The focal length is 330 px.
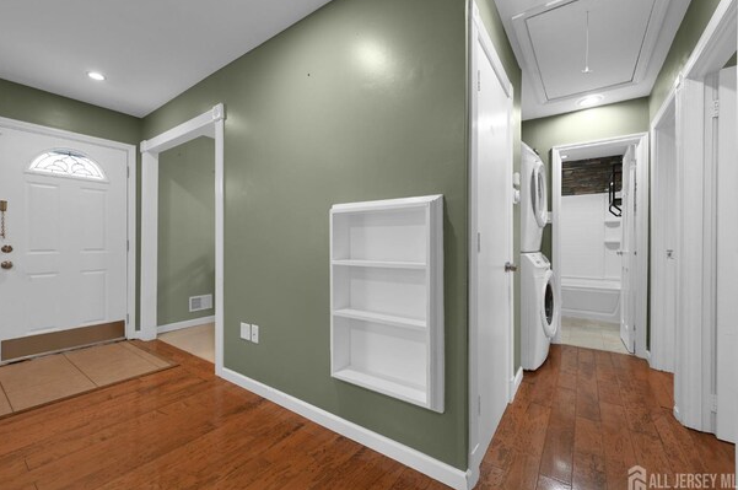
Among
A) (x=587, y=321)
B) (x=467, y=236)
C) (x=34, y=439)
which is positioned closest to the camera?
(x=467, y=236)

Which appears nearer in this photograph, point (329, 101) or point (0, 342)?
point (329, 101)

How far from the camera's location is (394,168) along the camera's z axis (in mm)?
1639

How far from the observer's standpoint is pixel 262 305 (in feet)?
7.58

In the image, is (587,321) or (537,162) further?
(587,321)

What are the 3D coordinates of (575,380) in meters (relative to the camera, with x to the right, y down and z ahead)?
(1.62, 1.06, 2.59)

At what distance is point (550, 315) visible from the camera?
3.13 meters

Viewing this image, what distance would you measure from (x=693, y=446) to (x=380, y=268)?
191 centimetres

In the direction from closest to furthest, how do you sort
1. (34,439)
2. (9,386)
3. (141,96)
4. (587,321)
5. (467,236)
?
(467,236) → (34,439) → (9,386) → (141,96) → (587,321)

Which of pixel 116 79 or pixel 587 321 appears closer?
pixel 116 79

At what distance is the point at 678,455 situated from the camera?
5.54 ft

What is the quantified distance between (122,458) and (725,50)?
3635 millimetres

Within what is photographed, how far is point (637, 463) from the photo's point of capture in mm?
1626

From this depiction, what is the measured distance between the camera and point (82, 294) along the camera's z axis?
3281 mm

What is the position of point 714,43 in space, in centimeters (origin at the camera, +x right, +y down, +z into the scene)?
(166, -97, 158)

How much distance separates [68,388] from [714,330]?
4.18 m

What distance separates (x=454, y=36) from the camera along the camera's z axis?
1443 millimetres

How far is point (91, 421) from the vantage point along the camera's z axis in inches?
77.6

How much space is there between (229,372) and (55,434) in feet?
3.24

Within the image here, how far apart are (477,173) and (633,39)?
1.83m

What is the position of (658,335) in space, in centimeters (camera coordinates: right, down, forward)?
(244, 76, 278)

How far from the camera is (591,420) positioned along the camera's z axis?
6.61 feet

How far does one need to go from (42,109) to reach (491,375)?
4.39 meters
